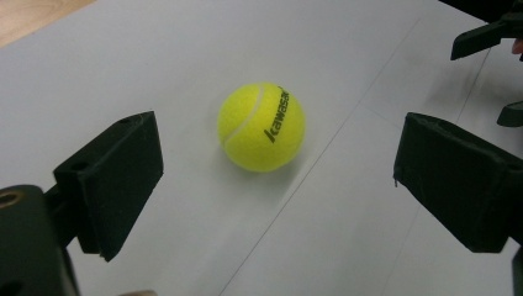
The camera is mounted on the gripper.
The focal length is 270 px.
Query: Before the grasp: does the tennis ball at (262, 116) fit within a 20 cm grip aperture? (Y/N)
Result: Y
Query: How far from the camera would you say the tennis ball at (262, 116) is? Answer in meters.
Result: 0.175
